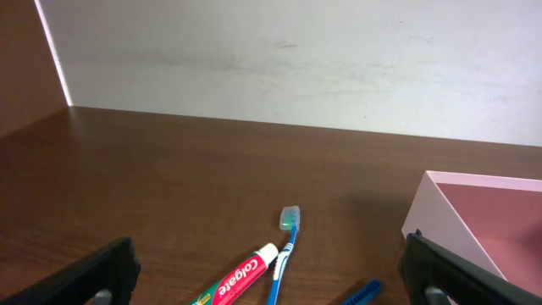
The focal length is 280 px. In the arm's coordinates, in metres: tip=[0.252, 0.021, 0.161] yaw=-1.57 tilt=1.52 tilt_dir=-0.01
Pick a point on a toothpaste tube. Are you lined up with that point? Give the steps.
Toothpaste tube: at (232, 283)
Going straight down, the gripper lands: below the image
Offset right in the image ≈ -0.027 m
Offset up in the image ≈ 0.097 m
Image right, in the arm's axes = (cos(yaw), sin(yaw)) = (cos(-1.57), sin(-1.57)) = (0.001, -1.000)
Image up, in the arm's axes = (-sin(yaw), cos(yaw)) = (1.000, 0.001)
Move = offset right × image right + offset up × image up = -0.027 × (0.001, -1.000) + 0.097 × (1.000, 0.001) = (0.097, 0.027) m
New position = tip + move = (0.252, 0.021) + (0.097, 0.027) = (0.349, 0.048) m
Distance to move = √(0.097² + 0.027²) = 0.101 m
Lined up (within 0.02 m)? 0.101 ≥ 0.02, so no
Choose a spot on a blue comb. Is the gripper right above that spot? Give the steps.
Blue comb: at (369, 291)
Going straight down, the gripper lands: below the image
Offset right in the image ≈ 0.106 m
Offset up in the image ≈ 0.101 m
Image right, in the arm's axes = (cos(yaw), sin(yaw)) = (cos(-1.57), sin(-1.57)) = (0.001, -1.000)
Image up, in the arm's axes = (-sin(yaw), cos(yaw)) = (1.000, 0.001)
Move = offset right × image right + offset up × image up = 0.106 × (0.001, -1.000) + 0.101 × (1.000, 0.001) = (0.101, -0.106) m
New position = tip + move = (0.252, 0.021) + (0.101, -0.106) = (0.353, -0.085) m
Distance to move = √(0.101² + (-0.106)²) = 0.146 m
Lined up (within 0.02 m)? 0.146 ≥ 0.02, so no
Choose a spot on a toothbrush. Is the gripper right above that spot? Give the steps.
Toothbrush: at (290, 216)
Going straight down, the gripper lands: below the image
Offset right in the image ≈ 0.034 m
Offset up in the image ≈ 0.198 m
Image right, in the arm's axes = (cos(yaw), sin(yaw)) = (cos(-1.57), sin(-1.57)) = (0.001, -1.000)
Image up, in the arm's axes = (-sin(yaw), cos(yaw)) = (1.000, 0.001)
Move = offset right × image right + offset up × image up = 0.034 × (0.001, -1.000) + 0.198 × (1.000, 0.001) = (0.198, -0.034) m
New position = tip + move = (0.252, 0.021) + (0.198, -0.034) = (0.450, -0.013) m
Distance to move = √(0.198² + (-0.034)²) = 0.201 m
Lined up (within 0.02 m)? 0.201 ≥ 0.02, so no
